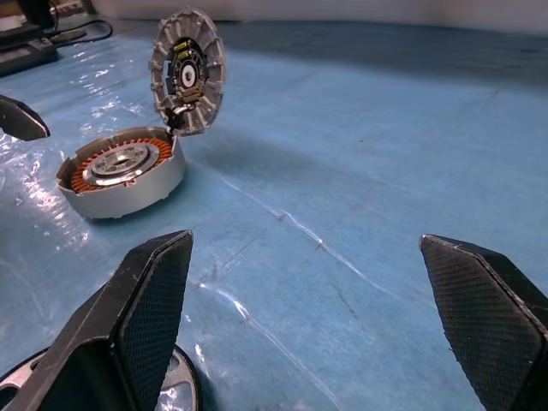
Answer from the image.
[INFO] camera depth of the point at [187, 73]: 25.6 centimeters
[INFO] the point at [182, 286] to the point at [52, 332] dist: 14.0 centimeters
[INFO] point-to-point distance the point at [327, 160]–the point at [328, 92]: 14.3 centimeters
